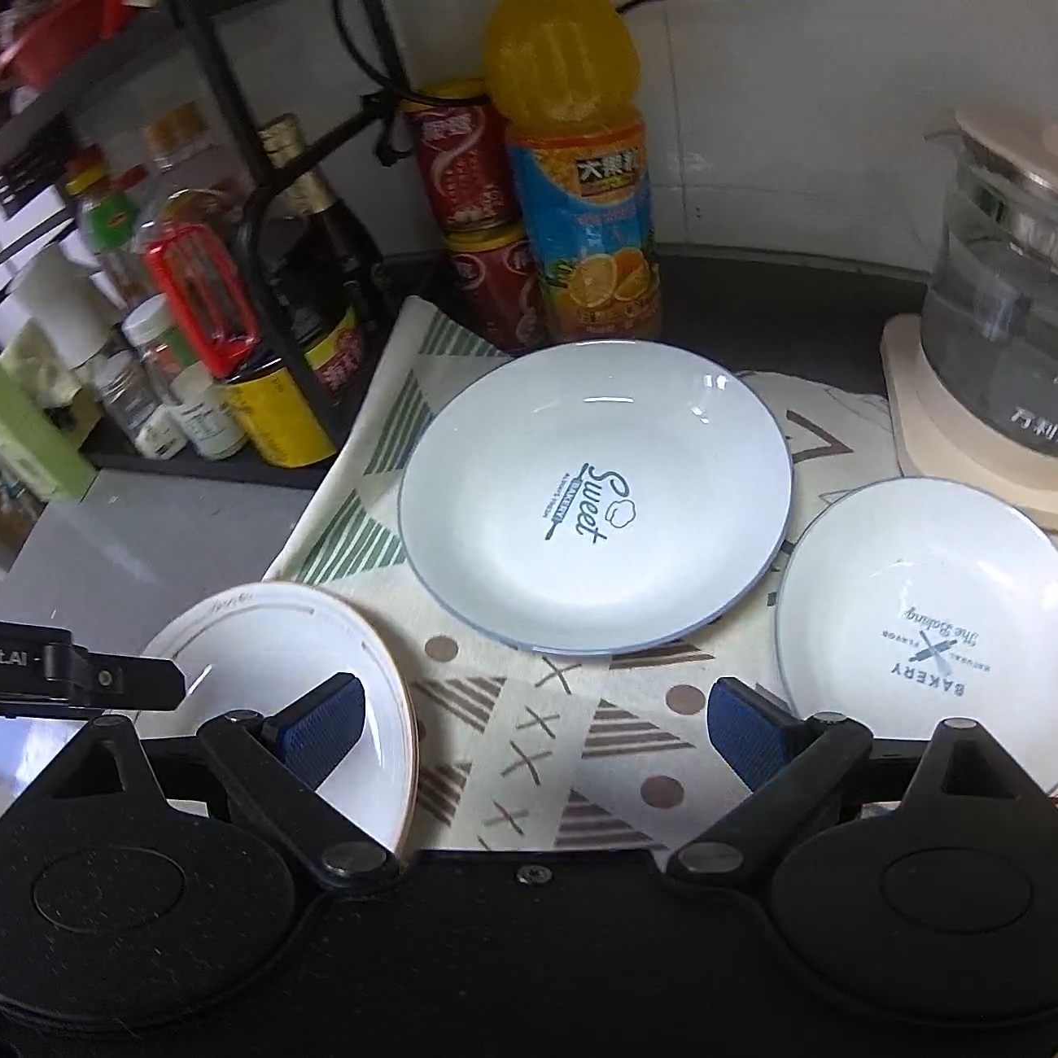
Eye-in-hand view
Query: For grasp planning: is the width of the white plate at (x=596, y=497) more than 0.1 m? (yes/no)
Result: yes
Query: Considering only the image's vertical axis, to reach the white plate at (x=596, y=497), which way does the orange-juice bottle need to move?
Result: down
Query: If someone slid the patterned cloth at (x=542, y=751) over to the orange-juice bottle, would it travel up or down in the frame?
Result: up
